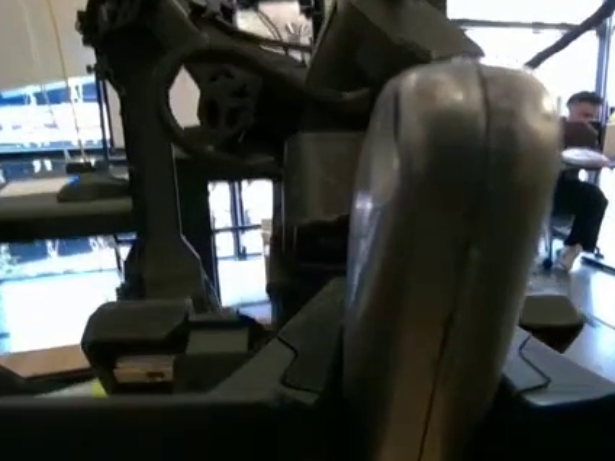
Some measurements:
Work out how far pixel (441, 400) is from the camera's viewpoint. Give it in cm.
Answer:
6.2
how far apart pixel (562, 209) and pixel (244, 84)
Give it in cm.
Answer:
337.8
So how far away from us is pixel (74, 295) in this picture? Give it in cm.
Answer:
299.2
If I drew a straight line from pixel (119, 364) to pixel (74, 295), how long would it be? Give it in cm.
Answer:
314.4
